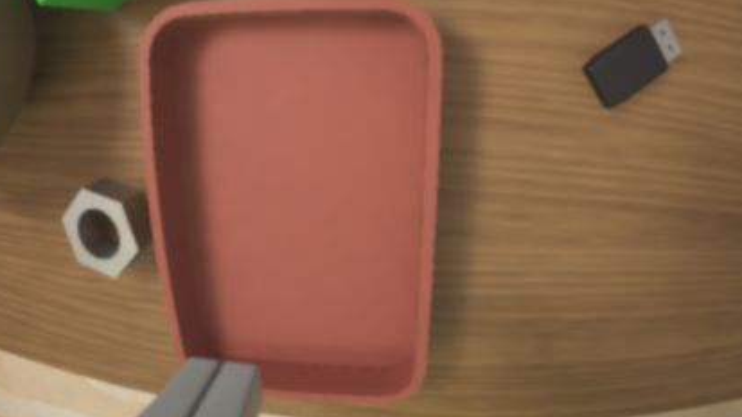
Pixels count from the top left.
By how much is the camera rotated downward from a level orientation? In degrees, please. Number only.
71
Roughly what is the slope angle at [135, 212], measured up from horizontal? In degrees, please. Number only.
89
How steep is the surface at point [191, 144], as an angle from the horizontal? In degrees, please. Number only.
0
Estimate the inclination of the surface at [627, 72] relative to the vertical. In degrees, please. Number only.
90
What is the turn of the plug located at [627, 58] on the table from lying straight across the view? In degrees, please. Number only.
36
